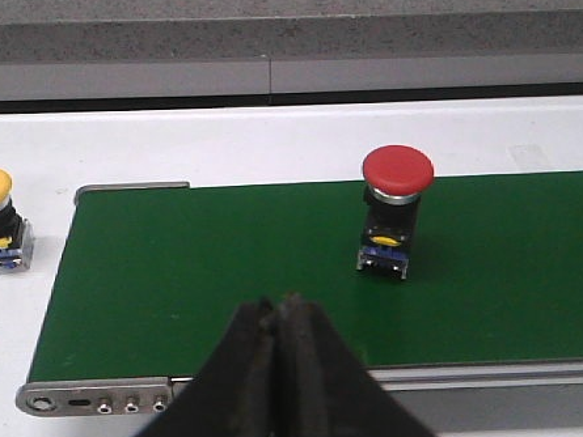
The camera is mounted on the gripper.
**Nearer to camera: the point at column 74, row 423, or the point at column 218, row 93?**
The point at column 74, row 423.

**From this vantage point, how far off is the point at column 219, row 81? Give it in cm. No need to be exact. Don't use digits.**
Sixty-two centimetres.

**Which of the point at column 228, row 285 and the point at column 262, row 382 is the camera farther from?**
The point at column 228, row 285.

